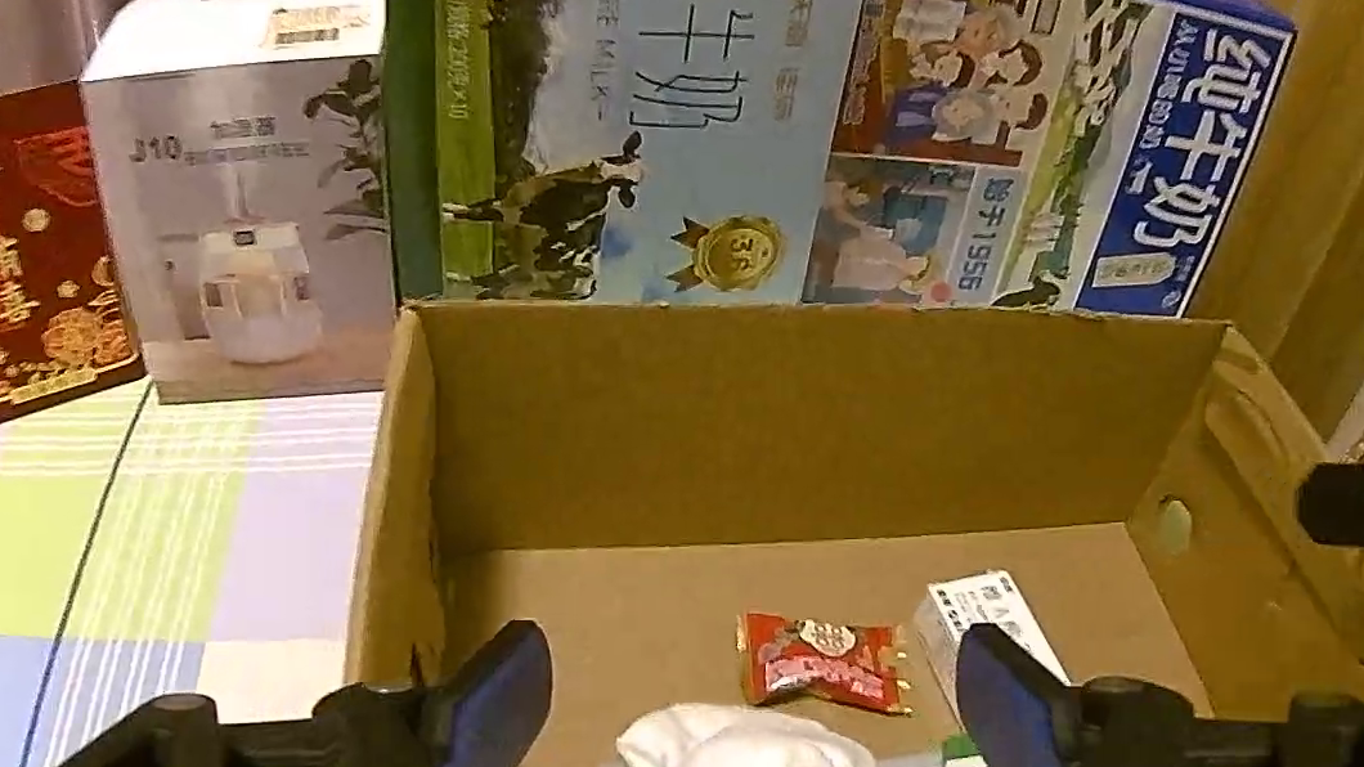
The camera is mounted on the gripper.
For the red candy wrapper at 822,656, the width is 31 mm.
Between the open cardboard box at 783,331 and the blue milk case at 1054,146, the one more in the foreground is the open cardboard box.
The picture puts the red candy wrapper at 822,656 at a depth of 365 mm.
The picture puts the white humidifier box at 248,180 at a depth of 361 mm.
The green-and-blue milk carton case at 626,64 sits 379 mm from the camera.
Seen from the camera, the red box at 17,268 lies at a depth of 351 mm.
